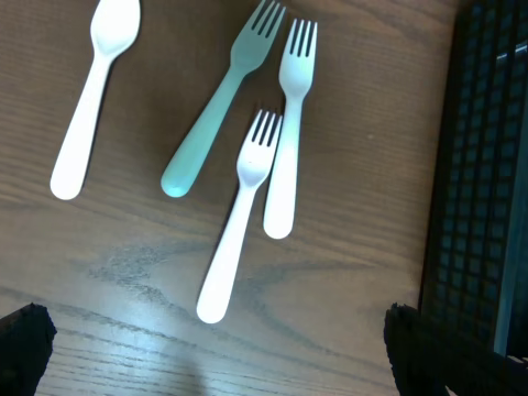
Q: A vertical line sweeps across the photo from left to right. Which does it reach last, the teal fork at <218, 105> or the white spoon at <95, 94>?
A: the teal fork
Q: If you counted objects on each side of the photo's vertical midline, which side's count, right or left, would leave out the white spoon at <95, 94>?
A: right
